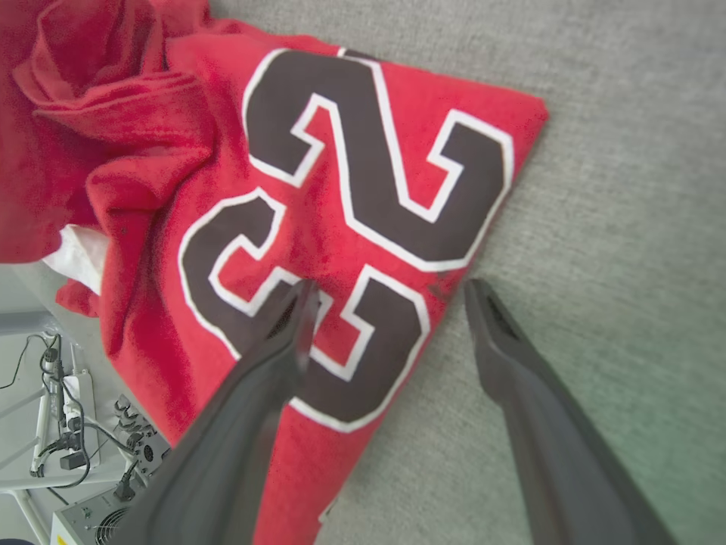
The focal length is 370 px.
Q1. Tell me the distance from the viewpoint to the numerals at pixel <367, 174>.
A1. 4.1 inches

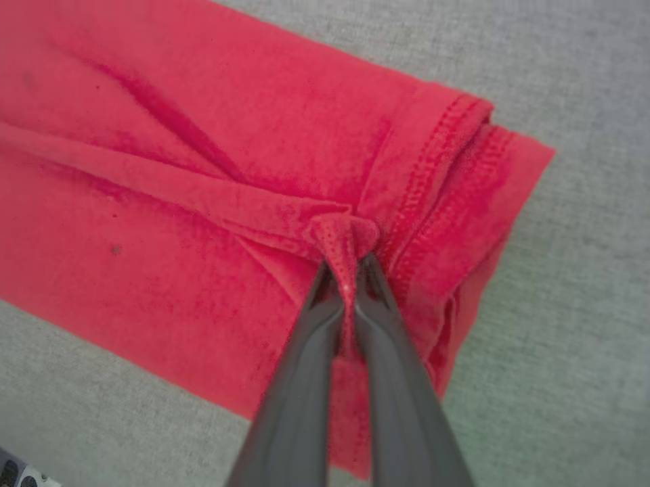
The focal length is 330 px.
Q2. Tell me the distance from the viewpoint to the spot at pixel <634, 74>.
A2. 3.9 inches

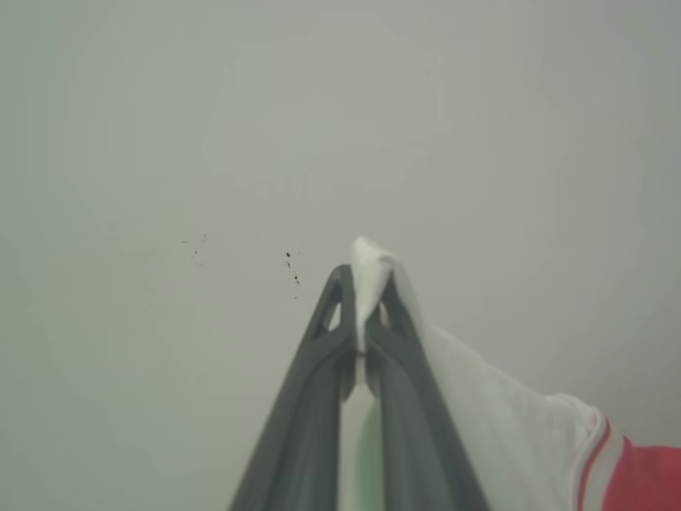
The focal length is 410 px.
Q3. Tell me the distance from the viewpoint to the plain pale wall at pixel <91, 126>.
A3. 16.8 inches

